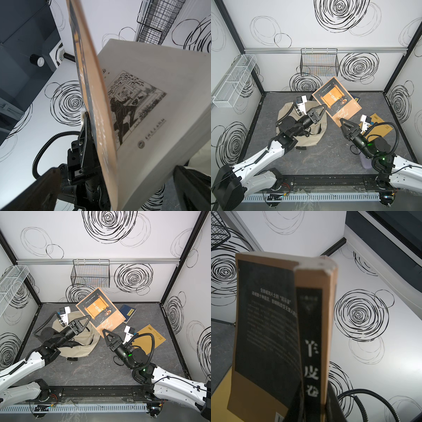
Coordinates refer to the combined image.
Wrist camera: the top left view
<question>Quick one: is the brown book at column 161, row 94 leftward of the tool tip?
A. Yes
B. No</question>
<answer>B</answer>
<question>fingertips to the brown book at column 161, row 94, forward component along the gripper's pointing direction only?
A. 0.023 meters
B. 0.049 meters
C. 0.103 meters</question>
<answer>A</answer>
